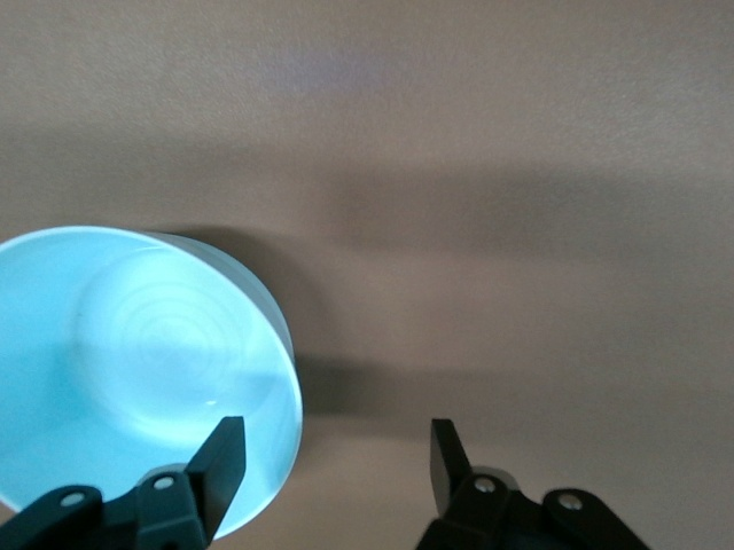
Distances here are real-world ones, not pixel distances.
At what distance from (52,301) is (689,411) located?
0.836 ft

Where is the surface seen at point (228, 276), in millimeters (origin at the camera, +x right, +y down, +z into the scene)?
(-41, 0, 128)

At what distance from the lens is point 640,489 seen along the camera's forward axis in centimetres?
19.3

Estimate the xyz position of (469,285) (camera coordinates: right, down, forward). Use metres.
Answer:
(0.038, 0.003, 0.170)

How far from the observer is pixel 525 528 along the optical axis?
4.02 inches

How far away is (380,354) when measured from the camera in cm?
17.7

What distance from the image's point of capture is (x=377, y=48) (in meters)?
0.15

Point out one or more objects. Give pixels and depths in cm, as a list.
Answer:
- blue bowl (138,355): 17.7 cm

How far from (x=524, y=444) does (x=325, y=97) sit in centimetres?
16.0

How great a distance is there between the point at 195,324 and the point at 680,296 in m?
0.19

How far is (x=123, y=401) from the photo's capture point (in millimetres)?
182

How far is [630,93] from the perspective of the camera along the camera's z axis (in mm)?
152

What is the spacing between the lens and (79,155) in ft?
0.52

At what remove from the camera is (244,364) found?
176mm

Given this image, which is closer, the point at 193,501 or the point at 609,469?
the point at 193,501

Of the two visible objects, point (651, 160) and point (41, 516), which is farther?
point (651, 160)

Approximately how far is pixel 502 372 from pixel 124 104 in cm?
17.3

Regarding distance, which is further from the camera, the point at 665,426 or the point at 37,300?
the point at 665,426
